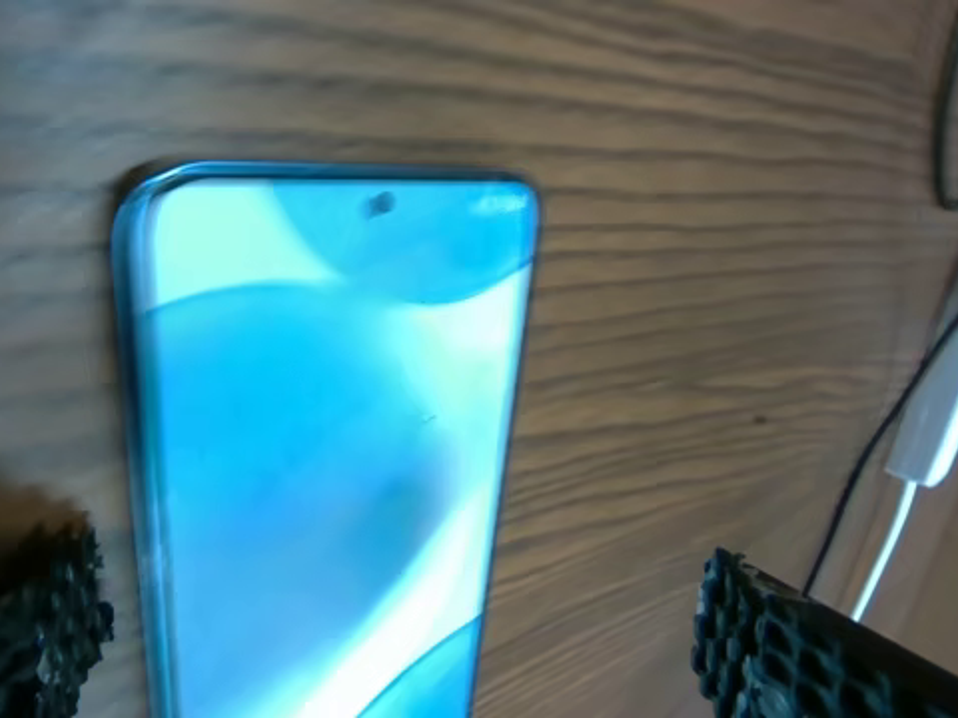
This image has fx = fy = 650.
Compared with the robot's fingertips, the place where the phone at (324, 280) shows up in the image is higher.
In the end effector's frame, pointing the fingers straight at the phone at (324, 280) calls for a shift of 1.1 cm to the left and 3.9 cm up.
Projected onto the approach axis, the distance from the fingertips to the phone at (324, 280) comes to 2.4 cm.
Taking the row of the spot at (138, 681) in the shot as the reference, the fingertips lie above it.
